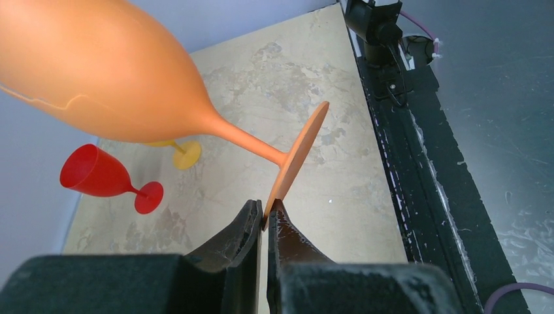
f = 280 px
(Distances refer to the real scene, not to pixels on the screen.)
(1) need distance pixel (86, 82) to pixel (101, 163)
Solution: 0.408 metres
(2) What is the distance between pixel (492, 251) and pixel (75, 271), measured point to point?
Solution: 0.460 metres
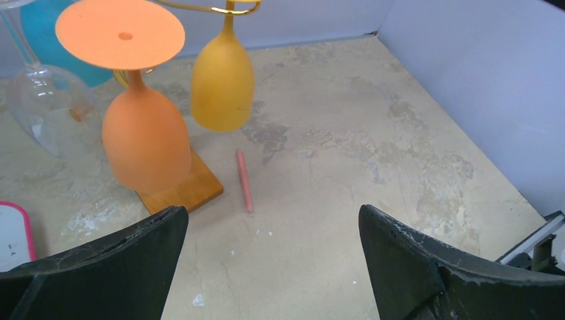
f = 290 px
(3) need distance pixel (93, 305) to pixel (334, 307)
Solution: 0.445 metres
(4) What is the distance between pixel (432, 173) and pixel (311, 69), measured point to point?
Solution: 0.404 metres
